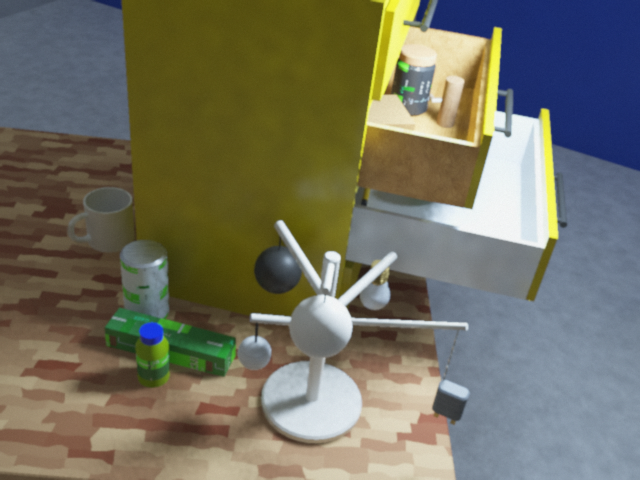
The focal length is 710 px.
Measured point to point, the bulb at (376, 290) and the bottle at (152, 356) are 31.4 cm apart.
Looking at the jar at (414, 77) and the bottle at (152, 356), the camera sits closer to the bottle.
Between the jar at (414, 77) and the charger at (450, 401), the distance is 50.8 cm.
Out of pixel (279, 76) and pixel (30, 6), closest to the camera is pixel (279, 76).
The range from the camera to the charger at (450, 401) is 84.8 cm.
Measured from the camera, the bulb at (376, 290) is 96.5 cm away.
